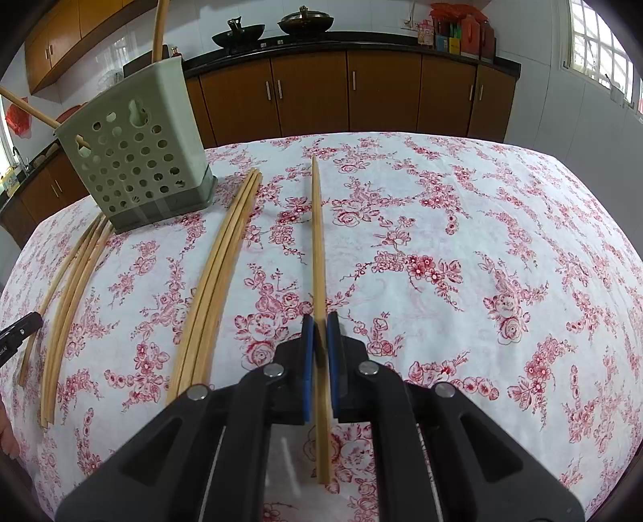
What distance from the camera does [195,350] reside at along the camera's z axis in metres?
0.119

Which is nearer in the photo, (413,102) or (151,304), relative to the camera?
(151,304)

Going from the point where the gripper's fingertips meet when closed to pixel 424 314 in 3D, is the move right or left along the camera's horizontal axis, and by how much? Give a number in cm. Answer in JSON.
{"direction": "right", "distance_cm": 5.9}

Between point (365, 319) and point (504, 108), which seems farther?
point (504, 108)

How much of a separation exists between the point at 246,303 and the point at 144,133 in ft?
0.524

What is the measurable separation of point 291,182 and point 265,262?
0.099m

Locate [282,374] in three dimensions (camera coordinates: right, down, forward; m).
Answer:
(-0.013, 0.038, 0.077)

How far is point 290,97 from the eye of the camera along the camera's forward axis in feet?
3.482

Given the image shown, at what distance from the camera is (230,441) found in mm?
48

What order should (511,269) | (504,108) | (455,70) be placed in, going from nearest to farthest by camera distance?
(511,269) < (455,70) < (504,108)

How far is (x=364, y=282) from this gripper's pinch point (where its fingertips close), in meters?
0.040

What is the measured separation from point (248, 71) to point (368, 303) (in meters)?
1.300

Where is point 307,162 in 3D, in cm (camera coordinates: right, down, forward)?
(-1.4, -10.8, 25.1)

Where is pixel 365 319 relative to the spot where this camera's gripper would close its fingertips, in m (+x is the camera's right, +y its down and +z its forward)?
(0.023, -0.005, 0.003)

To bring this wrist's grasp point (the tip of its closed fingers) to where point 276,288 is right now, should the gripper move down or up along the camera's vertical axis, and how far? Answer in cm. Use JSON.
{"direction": "up", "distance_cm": 2.1}

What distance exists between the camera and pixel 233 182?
236 mm

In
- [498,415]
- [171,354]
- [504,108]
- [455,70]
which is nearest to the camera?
[498,415]

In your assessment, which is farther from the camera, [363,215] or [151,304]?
[363,215]

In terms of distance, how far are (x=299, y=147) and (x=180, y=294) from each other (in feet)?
0.714

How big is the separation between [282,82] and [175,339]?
1287mm

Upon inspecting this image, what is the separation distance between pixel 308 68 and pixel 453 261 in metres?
1.254

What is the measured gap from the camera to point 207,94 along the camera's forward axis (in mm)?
967

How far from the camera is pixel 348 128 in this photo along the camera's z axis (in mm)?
1231

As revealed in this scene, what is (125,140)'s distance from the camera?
13.6 cm

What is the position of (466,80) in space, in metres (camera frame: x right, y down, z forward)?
(0.854, -1.066, 0.954)

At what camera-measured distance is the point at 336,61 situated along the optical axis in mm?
924

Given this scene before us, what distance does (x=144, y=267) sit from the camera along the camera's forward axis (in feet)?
0.550
